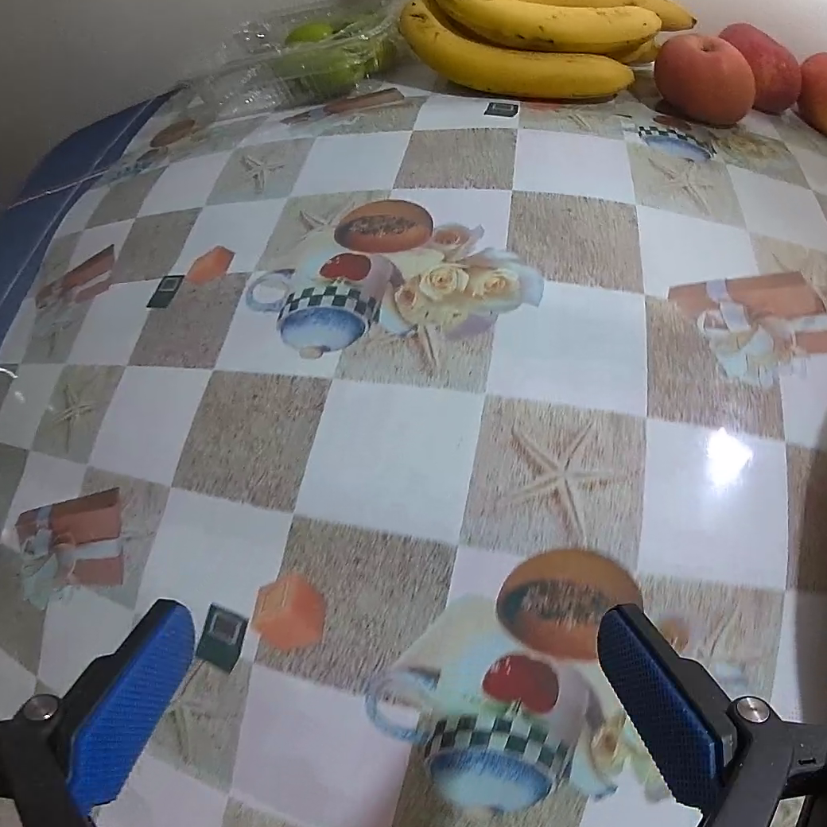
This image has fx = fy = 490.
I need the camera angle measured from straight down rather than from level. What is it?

27 degrees

